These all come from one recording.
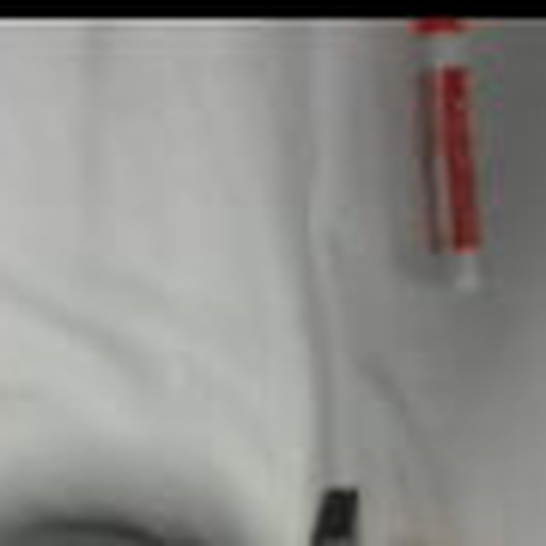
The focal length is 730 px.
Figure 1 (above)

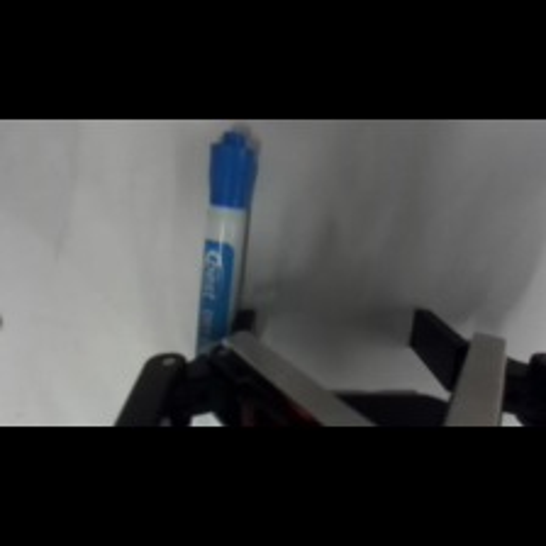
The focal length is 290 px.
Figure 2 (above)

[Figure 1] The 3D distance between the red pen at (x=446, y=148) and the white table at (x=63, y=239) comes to 15 centimeters.
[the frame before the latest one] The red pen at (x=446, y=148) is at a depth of 28 centimeters.
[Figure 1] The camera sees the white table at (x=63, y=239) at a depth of 32 centimeters.
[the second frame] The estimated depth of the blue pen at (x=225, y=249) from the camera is 13 centimeters.
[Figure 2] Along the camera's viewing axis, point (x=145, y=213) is 13 centimeters out.
